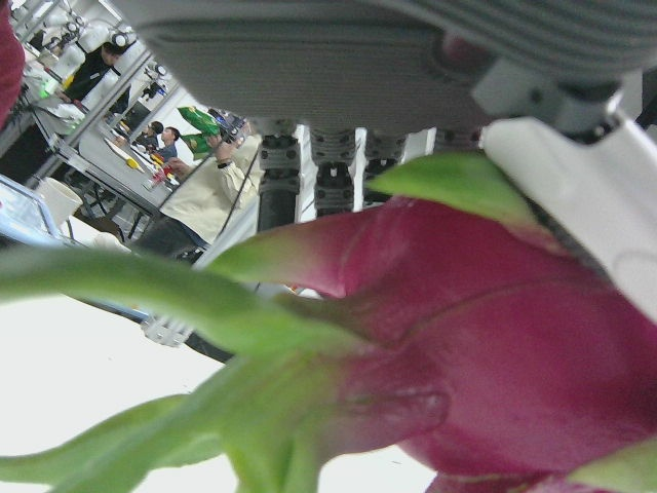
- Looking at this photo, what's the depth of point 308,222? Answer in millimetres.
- 116 mm.
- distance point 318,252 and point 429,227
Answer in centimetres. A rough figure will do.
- 3 cm.
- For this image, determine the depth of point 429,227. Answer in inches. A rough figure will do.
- 4 in.
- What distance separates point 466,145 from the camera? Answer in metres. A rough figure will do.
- 0.12 m.
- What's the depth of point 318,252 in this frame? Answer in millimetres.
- 113 mm.
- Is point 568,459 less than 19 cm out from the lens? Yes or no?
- Yes.
